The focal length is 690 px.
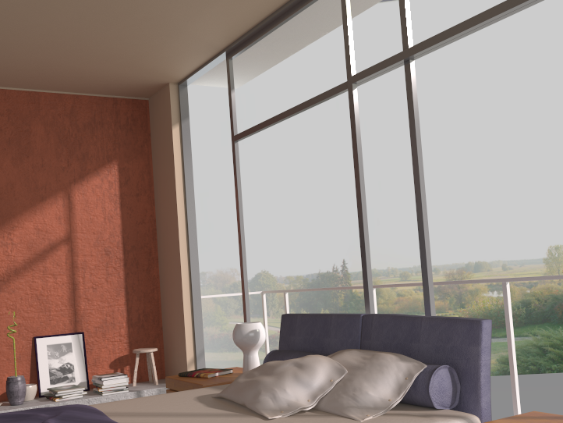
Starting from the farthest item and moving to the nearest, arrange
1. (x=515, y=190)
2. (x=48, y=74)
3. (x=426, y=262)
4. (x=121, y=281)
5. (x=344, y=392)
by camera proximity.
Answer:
(x=515, y=190) → (x=121, y=281) → (x=48, y=74) → (x=426, y=262) → (x=344, y=392)

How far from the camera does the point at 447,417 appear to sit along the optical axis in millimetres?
2758

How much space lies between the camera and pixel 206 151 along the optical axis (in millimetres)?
24251

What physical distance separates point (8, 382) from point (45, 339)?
619 millimetres

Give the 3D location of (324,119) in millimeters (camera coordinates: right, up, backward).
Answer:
(1472, 3110, -23721)

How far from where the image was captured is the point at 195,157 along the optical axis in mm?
24302

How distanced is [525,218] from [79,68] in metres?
19.0

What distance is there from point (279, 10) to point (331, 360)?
287 centimetres

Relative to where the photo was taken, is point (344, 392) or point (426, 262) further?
point (426, 262)

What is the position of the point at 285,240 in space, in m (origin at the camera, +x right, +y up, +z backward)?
(0.12, -1.00, -23.56)

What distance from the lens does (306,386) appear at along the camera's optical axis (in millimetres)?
3141

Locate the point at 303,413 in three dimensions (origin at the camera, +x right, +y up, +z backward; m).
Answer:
(0.10, -0.90, -3.05)

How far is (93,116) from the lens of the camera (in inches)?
272

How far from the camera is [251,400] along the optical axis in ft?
10.5

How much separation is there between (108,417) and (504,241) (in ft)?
68.3

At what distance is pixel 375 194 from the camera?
23.2 m

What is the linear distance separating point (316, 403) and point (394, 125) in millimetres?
20933

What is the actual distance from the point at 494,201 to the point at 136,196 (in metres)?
17.7

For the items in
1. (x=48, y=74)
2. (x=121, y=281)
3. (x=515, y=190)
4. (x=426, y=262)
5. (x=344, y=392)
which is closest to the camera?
(x=344, y=392)

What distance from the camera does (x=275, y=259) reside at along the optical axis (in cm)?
2354

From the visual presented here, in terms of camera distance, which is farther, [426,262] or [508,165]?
[508,165]

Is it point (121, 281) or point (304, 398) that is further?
point (121, 281)

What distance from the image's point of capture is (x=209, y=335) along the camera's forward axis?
23.6 meters
